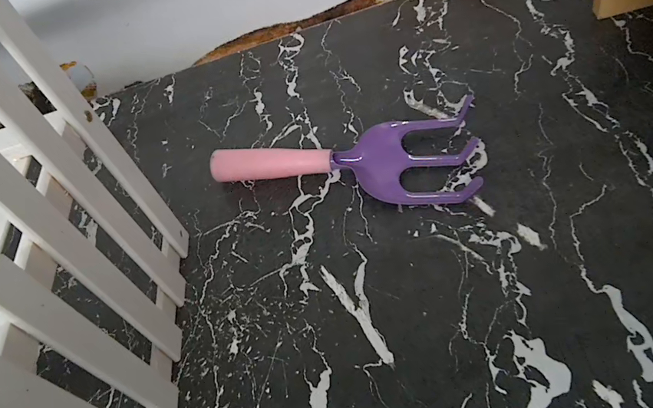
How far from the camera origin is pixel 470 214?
1.175 feet

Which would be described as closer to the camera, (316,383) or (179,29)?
(316,383)

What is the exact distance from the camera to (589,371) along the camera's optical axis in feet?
0.946

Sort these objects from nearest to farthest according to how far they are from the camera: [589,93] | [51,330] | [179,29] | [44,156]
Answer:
[51,330] → [44,156] → [589,93] → [179,29]

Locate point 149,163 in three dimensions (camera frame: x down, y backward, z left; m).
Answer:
(-0.035, -0.474, 0.167)

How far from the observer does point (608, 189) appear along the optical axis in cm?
34.2

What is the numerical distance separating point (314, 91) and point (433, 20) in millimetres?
126

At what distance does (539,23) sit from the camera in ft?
1.439

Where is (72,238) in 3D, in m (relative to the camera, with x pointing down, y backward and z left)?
(0.016, -0.261, 0.132)

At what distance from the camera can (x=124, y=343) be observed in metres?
0.372

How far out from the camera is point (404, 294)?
13.35 inches

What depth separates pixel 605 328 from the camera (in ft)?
0.977

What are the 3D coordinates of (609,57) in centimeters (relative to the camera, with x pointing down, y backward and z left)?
(-10.4, -40.1, -21.3)

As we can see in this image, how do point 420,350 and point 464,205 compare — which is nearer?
point 420,350

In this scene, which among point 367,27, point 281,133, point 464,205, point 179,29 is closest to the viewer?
point 464,205

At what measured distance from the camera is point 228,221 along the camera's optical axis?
411mm

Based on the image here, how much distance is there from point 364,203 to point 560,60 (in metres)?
0.188

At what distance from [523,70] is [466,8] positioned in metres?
0.092

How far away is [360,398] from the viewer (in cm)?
31.1

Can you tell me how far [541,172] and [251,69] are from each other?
0.943 feet

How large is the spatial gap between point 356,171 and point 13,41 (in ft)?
0.775

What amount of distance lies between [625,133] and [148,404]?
35.2cm

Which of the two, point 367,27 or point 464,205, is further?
point 367,27
